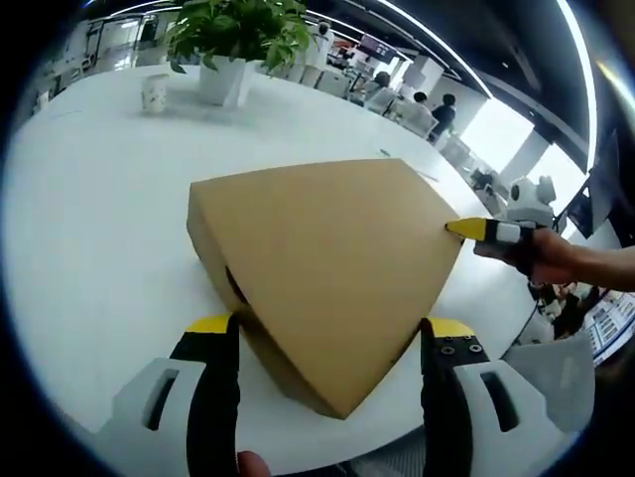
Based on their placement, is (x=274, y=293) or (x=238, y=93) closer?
(x=274, y=293)

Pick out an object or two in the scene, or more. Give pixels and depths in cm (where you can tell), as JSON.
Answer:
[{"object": "large white table", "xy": [89, 229]}, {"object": "shoe box", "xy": [332, 263], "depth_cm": 11.6}, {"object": "cup", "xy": [154, 92]}, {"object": "potted plant", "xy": [233, 40]}]

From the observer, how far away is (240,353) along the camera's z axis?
13.8cm

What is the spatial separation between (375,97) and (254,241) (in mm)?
3085

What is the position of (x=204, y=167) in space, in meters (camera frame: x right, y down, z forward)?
(-0.171, -0.089, 0.252)

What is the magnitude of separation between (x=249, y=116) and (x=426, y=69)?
658.9 centimetres

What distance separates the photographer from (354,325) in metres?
0.09

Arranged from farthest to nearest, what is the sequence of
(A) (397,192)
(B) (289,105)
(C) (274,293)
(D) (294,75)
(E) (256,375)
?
1. (D) (294,75)
2. (B) (289,105)
3. (A) (397,192)
4. (E) (256,375)
5. (C) (274,293)

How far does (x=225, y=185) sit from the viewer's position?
0.12 m

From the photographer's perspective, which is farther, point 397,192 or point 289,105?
point 289,105

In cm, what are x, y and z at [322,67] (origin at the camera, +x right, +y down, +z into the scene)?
(-4.6, -208.5, 208.9)

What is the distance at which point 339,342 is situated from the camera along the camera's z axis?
85mm

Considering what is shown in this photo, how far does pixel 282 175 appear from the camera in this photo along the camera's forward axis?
5.84 inches

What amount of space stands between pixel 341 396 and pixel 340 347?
0.02 meters

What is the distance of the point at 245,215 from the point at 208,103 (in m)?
0.47

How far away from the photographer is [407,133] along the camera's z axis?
1033 mm

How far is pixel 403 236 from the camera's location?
162 millimetres

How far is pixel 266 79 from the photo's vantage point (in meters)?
0.71
